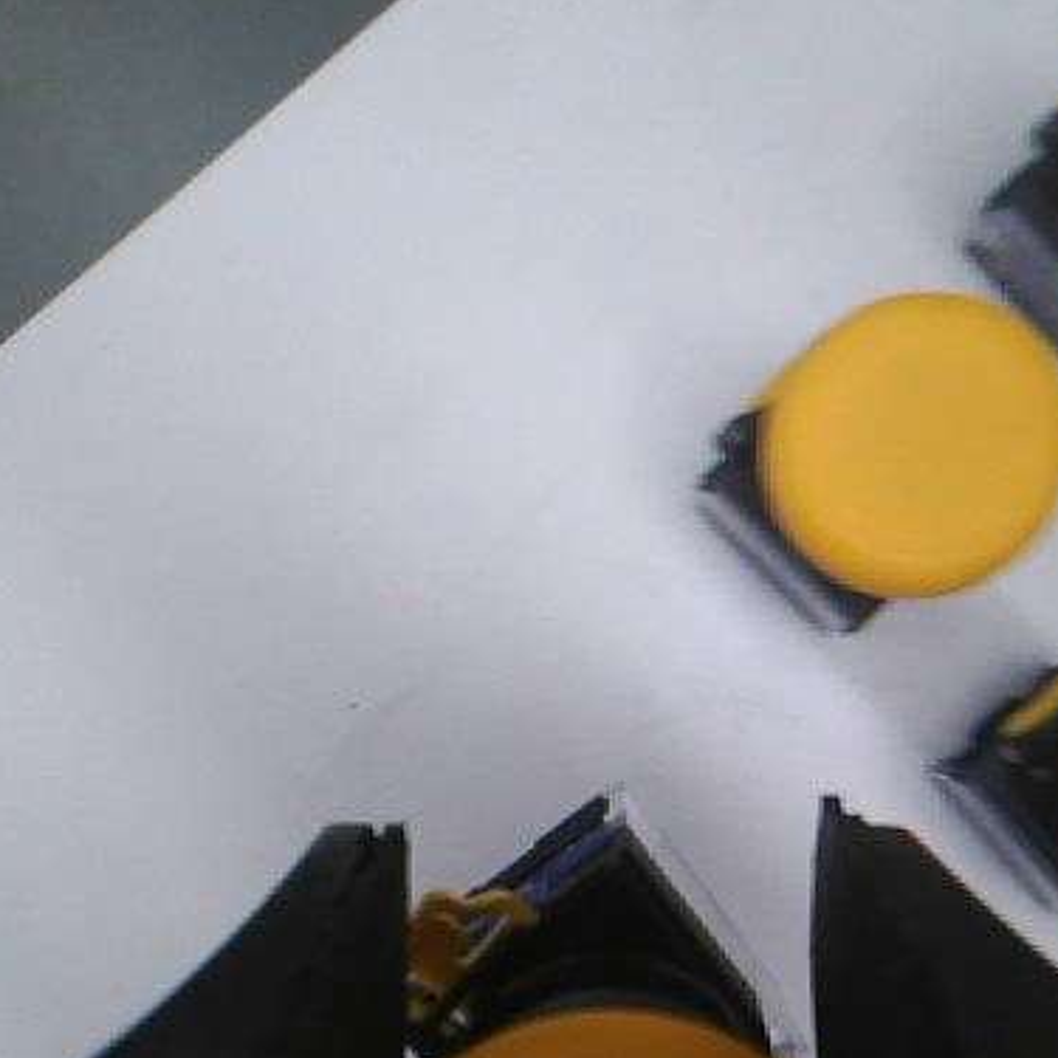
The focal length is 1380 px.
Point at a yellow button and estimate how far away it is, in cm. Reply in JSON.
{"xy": [921, 427], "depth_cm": 16.8}
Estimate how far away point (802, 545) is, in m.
0.172
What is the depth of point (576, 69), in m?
0.246
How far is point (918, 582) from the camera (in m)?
0.169
